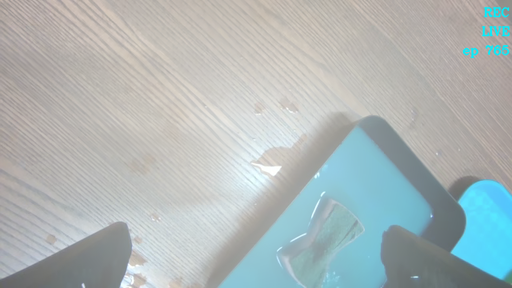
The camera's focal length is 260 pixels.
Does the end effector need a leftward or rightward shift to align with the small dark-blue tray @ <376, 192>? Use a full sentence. Horizontally, the small dark-blue tray @ <376, 192> is offset from the gripper to the right.
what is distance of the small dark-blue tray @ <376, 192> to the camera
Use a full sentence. The camera is separated from the small dark-blue tray @ <376, 192> by 308mm.
